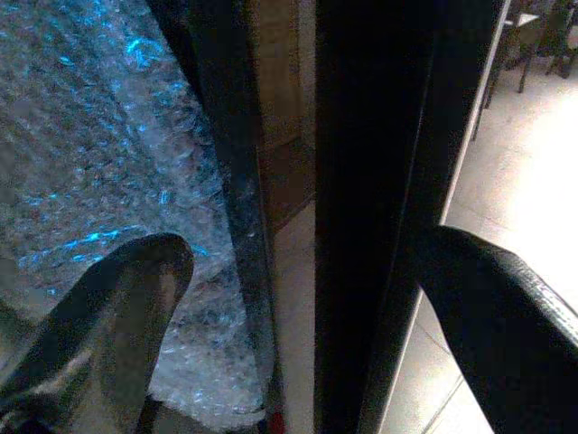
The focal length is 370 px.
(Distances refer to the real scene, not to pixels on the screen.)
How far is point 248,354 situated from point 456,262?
0.410 feet

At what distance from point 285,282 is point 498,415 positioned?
2.96 inches

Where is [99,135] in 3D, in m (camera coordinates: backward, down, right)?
(-0.118, -0.025, -0.062)

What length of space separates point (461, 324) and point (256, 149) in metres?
0.065

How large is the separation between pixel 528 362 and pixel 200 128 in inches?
3.85

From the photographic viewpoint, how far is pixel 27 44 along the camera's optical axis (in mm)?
107

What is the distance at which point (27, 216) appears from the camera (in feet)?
0.425

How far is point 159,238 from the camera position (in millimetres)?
91

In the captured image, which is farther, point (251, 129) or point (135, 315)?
point (251, 129)

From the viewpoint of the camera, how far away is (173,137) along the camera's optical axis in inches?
4.40

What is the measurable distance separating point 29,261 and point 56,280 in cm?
1.2

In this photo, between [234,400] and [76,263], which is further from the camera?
[234,400]

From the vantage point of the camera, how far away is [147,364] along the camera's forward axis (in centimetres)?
7.3

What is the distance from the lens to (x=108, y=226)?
0.441 ft

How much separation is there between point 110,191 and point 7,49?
0.050 meters

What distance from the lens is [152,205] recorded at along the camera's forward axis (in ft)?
0.422

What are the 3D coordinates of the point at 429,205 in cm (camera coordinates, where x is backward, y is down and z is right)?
(-11.5, -0.2, 4.4)

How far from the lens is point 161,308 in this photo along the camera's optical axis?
0.082 meters

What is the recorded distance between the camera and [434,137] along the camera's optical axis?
102 millimetres

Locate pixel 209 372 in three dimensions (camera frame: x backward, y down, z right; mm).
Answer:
(-179, 79, -40)

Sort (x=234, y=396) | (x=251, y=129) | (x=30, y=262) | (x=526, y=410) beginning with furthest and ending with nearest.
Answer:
(x=234, y=396) > (x=30, y=262) > (x=251, y=129) > (x=526, y=410)

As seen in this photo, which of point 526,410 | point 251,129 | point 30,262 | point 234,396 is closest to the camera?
point 526,410

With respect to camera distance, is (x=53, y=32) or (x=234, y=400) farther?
(x=234, y=400)
